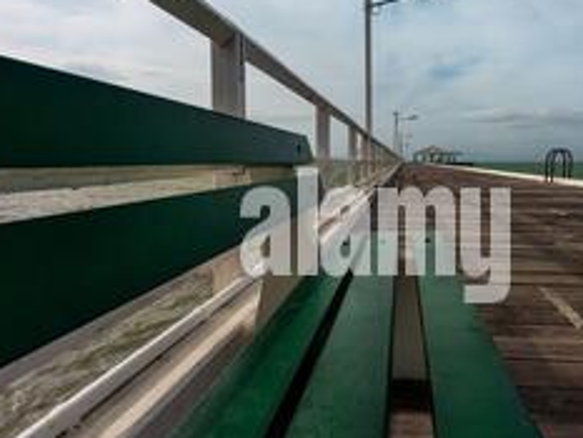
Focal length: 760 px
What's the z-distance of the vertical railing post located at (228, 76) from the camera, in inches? 96.5
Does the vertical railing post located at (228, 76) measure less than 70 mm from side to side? No
